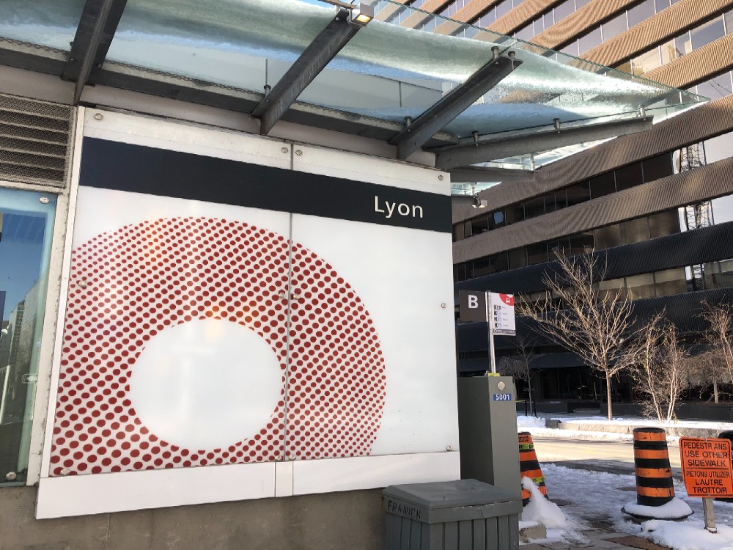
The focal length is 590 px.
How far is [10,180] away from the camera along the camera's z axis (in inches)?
193

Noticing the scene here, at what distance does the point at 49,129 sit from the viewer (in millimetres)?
5065

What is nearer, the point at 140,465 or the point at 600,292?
the point at 140,465

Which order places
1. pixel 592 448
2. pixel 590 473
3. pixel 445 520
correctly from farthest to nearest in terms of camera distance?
pixel 592 448, pixel 590 473, pixel 445 520

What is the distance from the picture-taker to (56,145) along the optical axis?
5.07 metres

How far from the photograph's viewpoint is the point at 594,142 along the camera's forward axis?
7.27 m

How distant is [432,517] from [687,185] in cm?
3083

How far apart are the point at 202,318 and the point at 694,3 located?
115 feet

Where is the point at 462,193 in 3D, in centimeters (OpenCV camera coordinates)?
(158, -134, 957)

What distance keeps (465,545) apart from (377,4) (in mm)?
4296

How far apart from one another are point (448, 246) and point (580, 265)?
2918 centimetres

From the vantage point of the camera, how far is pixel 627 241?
32979 millimetres

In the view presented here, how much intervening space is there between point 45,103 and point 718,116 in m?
31.9

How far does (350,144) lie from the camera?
255 inches

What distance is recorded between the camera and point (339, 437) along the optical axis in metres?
5.64

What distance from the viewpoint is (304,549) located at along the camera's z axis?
5.31 metres

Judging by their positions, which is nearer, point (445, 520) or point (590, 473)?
point (445, 520)

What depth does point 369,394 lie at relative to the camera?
5.84 metres

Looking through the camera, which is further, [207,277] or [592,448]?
[592,448]

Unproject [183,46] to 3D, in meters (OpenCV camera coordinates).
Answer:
(-1.56, -1.96, 5.14)

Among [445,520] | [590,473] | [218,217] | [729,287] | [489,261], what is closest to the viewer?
[445,520]

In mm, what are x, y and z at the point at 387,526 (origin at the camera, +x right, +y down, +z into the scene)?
(192, 2283, 5345)

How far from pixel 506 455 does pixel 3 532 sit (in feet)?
15.3
